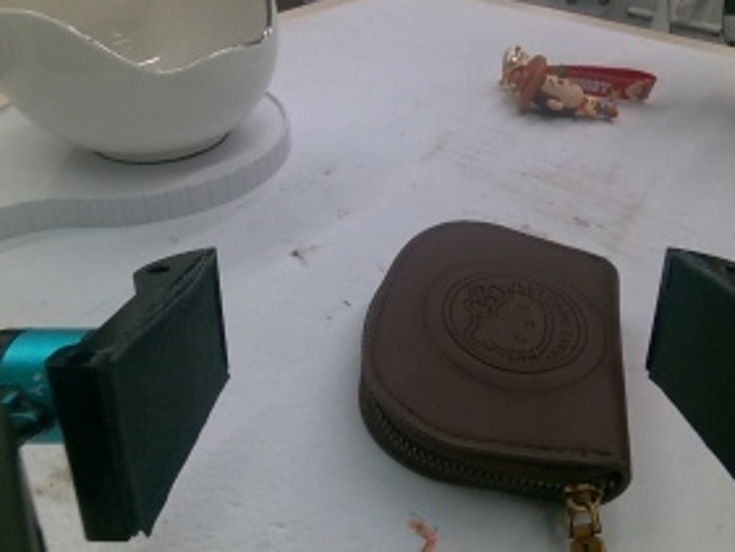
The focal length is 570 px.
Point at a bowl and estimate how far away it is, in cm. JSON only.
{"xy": [153, 32], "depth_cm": 32.8}
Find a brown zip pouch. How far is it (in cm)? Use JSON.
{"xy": [493, 385], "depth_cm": 17.1}
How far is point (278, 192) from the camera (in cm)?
29.9
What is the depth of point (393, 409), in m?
0.164
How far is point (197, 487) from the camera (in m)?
0.168
